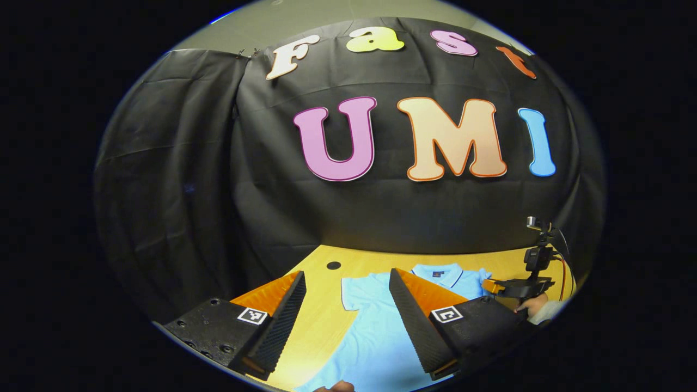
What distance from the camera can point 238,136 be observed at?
0.675 meters

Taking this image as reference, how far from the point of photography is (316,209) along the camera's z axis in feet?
2.119

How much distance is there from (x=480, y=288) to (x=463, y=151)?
0.438m

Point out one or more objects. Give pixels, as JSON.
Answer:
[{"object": "black cloth wall", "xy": [179, 179]}, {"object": "plain ceiling", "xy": [305, 11]}]

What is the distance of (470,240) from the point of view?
47.4 centimetres

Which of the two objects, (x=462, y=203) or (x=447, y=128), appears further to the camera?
(x=462, y=203)

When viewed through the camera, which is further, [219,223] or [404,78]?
[219,223]

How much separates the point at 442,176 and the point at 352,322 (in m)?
0.506

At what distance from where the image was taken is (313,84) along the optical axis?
508 mm

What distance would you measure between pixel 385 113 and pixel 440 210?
381 millimetres

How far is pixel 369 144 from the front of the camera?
497mm

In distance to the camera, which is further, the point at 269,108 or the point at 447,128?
the point at 269,108

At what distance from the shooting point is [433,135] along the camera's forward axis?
427 millimetres

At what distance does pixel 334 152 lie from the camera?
550mm

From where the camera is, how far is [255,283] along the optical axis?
78.3 centimetres

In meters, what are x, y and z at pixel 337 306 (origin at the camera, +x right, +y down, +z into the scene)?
(-0.027, 0.314, 0.374)

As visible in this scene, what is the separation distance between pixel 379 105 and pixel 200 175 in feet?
2.600

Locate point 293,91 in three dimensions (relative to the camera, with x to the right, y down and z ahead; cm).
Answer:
(-21.4, -49.0, 54.0)
